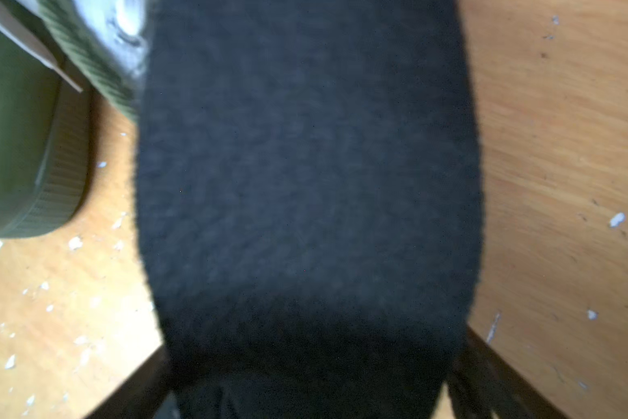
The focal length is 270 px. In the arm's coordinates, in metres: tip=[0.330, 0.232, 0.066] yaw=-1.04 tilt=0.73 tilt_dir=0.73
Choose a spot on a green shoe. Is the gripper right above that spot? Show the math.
Green shoe: pixel (13, 191)
Where the gripper would land: (332, 299)
Offset right in the image ≈ -0.174 m
Offset up in the image ≈ 0.052 m
Image right, in the arm's axes = (cos(yaw), sin(yaw)) = (cos(-1.04), sin(-1.04)) = (0.506, -0.862)
Image up, in the arm's axes = (-sin(yaw), cos(yaw)) = (0.862, 0.506)
Move = offset right * image right + offset up * image up = -0.174 * (0.506, -0.862) + 0.052 * (0.862, 0.506) = (-0.043, 0.176) m
Target = tip + move = (0.330, 0.232) + (-0.043, 0.176) = (0.287, 0.408) m
Length of the move = sqrt((-0.043)^2 + 0.176^2) = 0.181 m
Lined up (within 0.02 m)? 0.181 >= 0.02, so no
